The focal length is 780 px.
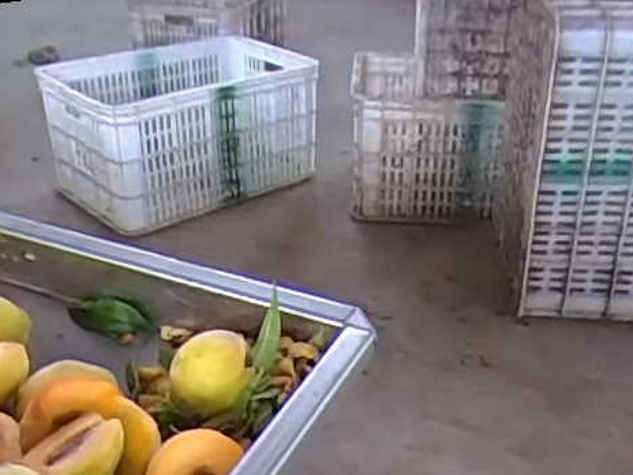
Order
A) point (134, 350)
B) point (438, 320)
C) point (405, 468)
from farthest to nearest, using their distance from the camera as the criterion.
point (438, 320), point (405, 468), point (134, 350)

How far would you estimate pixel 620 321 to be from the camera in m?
1.291

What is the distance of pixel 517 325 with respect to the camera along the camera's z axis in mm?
1293

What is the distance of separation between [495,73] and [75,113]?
32.00 inches

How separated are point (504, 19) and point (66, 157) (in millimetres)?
927

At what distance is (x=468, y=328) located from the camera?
4.132 ft

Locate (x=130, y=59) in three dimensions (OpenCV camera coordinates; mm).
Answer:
(-403, -386, 1703)

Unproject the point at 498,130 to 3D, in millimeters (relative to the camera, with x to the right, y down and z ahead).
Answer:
(351, -207, 1481)

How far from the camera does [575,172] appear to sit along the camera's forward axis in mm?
1179

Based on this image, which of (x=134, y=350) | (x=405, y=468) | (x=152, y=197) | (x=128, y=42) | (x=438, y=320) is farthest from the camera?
(x=128, y=42)

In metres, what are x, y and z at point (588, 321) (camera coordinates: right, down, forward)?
(0.461, 0.142, 1.296)

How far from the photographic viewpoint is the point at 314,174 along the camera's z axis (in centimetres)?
174.5

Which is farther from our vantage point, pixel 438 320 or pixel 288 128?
pixel 288 128

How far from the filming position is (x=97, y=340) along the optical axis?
0.593 m

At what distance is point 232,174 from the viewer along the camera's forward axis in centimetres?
162.1

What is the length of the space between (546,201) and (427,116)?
36.9 centimetres

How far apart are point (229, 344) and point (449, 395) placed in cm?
68.7

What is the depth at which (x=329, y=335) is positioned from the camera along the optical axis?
533 mm

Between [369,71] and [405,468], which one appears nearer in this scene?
[405,468]

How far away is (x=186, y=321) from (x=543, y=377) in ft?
2.432

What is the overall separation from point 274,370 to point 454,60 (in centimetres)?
108.5

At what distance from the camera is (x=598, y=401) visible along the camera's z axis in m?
1.140

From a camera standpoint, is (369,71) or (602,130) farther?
(369,71)
